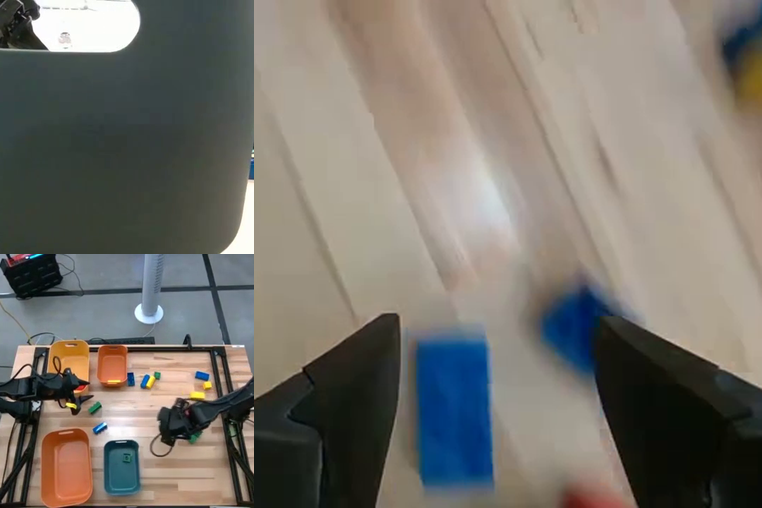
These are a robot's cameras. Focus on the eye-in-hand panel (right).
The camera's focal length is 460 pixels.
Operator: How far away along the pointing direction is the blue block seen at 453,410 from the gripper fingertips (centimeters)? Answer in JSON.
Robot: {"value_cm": 6.6}
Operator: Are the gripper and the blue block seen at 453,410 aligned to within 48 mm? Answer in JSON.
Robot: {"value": false}
